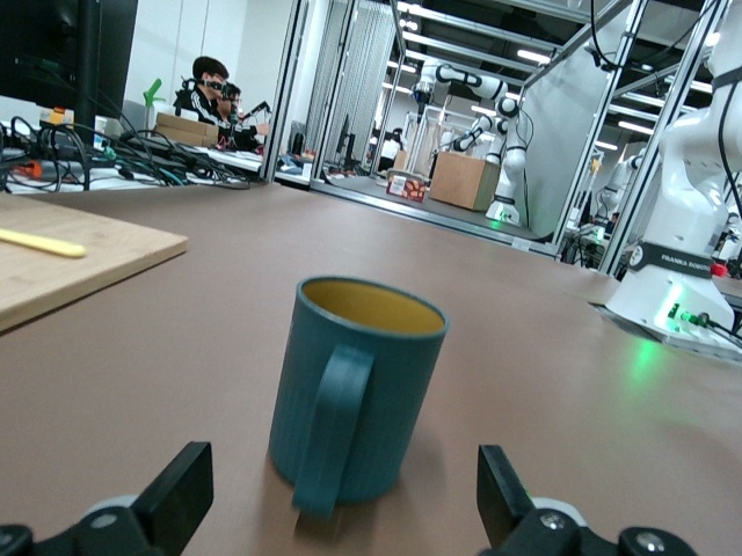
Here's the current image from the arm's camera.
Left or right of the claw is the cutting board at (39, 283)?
The lateral correction needed for the cutting board at (39, 283) is to the left.
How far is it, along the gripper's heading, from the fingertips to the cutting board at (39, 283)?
Projected onto the approach axis, the distance from the fingertips to the cutting board at (39, 283) comes to 172mm.
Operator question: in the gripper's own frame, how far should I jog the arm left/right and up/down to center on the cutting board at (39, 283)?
To center the cutting board at (39, 283) on the tool axis, the gripper moves 239mm left and 47mm up.
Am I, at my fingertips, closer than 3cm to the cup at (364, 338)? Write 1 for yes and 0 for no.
0
